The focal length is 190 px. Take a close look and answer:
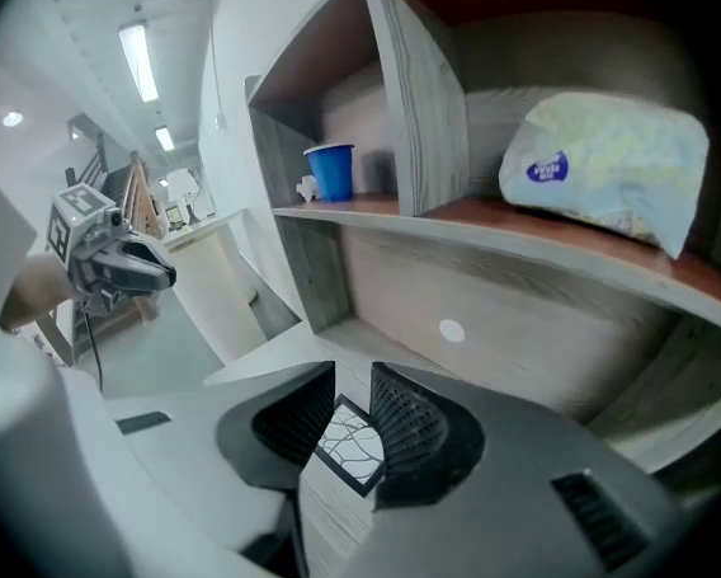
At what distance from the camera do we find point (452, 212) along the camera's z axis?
133 mm

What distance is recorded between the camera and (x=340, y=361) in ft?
1.463

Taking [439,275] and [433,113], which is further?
[439,275]

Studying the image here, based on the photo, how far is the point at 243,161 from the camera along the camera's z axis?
2.569 ft

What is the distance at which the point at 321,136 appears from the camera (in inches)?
12.68

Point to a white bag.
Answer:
[601,164]

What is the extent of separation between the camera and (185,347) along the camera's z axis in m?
1.365

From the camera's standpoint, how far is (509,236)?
0.089 meters

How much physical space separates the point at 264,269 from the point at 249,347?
72.6 centimetres

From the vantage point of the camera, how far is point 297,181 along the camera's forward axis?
1.145 feet

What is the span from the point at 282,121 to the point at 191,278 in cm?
72.9

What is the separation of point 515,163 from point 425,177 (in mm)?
66

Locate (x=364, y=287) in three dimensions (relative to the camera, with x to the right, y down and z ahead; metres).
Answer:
(0.011, -0.003, 0.470)

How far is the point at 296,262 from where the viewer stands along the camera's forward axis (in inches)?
16.38

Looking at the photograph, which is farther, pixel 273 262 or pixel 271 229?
pixel 273 262

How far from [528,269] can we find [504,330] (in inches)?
4.14

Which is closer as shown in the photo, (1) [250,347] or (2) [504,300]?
(2) [504,300]

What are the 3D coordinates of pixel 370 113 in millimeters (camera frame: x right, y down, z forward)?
(16, -270, 227)
